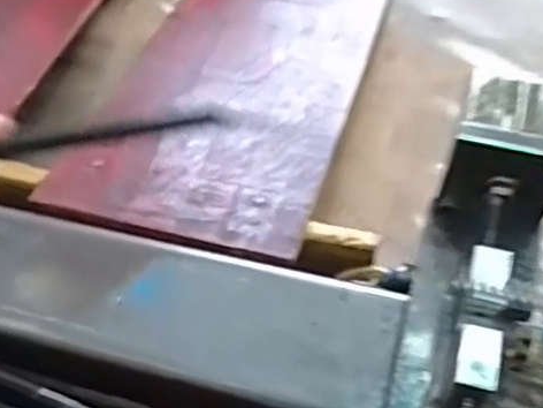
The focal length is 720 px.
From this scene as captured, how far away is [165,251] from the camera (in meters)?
0.407

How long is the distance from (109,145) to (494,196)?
0.803 feet

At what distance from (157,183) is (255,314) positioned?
0.387ft

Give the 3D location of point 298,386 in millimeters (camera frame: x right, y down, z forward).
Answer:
(14, 93, 366)

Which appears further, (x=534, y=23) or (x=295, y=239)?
(x=534, y=23)

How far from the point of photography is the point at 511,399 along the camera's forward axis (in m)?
0.356

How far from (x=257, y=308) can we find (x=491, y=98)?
0.522ft

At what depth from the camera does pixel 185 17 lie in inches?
23.69

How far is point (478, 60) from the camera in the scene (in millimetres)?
611

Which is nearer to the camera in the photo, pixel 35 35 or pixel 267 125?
pixel 267 125

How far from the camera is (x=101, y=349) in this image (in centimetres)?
37.4

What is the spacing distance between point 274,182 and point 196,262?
0.285 ft

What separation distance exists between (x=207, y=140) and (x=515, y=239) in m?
0.207

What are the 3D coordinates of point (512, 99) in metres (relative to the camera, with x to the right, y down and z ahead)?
(0.119, -0.051, 0.377)

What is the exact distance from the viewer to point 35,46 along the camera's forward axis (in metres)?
0.607

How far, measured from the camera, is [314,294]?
0.391 m

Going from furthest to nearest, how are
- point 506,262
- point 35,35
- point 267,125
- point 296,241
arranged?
point 35,35 > point 267,125 > point 296,241 > point 506,262

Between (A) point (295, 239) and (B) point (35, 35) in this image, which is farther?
(B) point (35, 35)

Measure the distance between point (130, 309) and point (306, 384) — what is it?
10.2 cm

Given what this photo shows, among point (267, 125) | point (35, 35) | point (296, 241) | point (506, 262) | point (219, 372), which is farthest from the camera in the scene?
point (35, 35)

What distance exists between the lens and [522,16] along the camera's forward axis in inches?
25.31

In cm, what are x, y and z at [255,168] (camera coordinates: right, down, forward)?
(-1.1, -2.2, 47.1)

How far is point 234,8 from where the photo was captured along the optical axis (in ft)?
2.025
